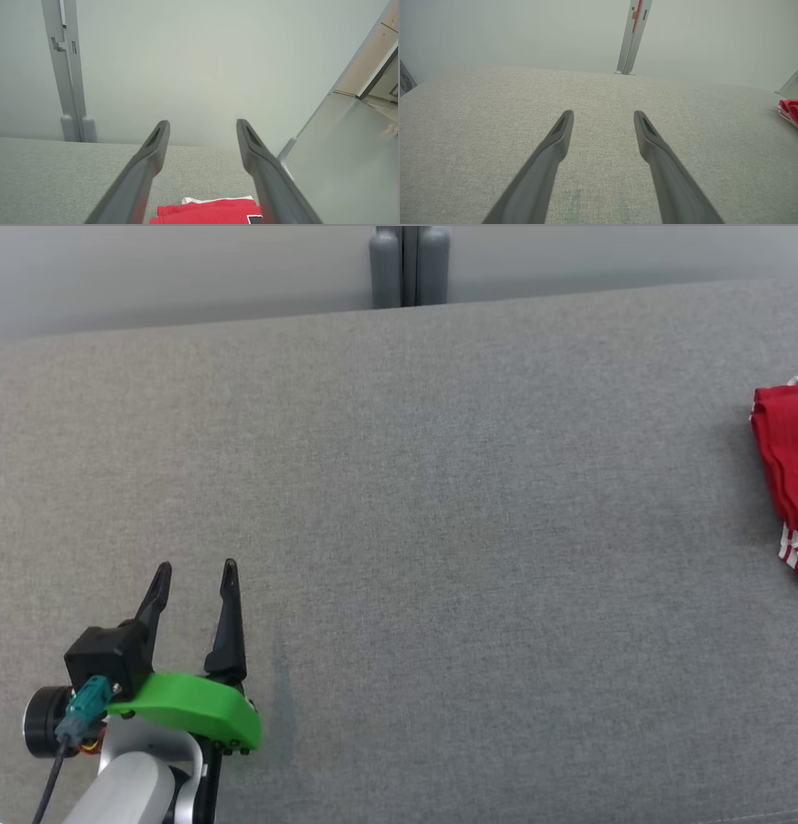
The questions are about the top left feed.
the garment at column 211, row 215 depth value: 24cm
greater camera distance (the spot at pixel column 306, row 89, the spot at pixel column 247, row 64): The spot at pixel column 306, row 89
the spot at pixel column 231, row 209 z distance from camera: 27cm
range the garment at column 211, row 215 to the spot at pixel column 294, row 25: 63cm
Distance (the spot at pixel column 120, row 145, the spot at pixel column 306, row 89): 75cm
